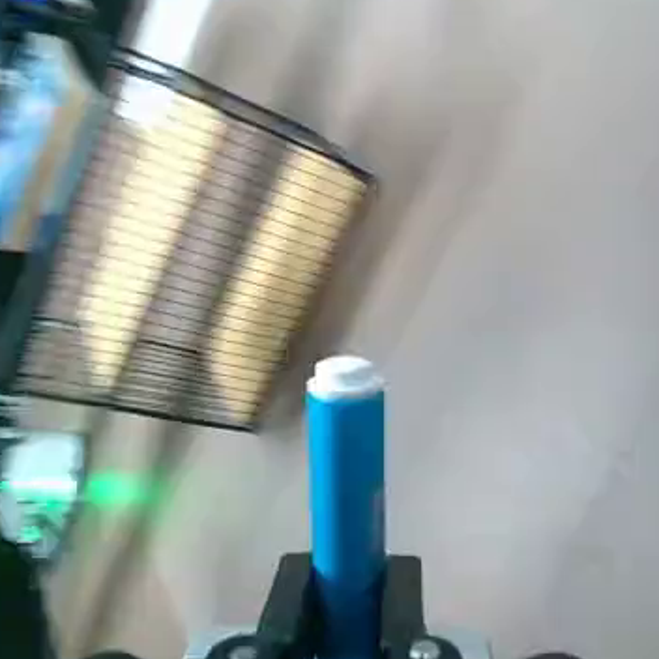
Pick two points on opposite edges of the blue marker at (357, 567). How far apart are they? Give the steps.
True span ~ 1.3 cm
Edges: (313, 568), (382, 567)
Apparent span = sqrt((382 - 313)**2 + (568 - 567)**2) = 69 px
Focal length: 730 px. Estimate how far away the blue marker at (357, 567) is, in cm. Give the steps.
Depth = focal length * true span / apparent span = 730 * 1.3 / 69 = 13.8 cm
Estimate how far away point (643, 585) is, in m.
0.382
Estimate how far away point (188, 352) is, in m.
0.757
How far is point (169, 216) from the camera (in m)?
0.658
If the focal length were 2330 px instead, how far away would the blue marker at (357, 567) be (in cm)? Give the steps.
Depth = focal length * true span / apparent span = 2330 * 1.3 / 69 = 43.9 cm
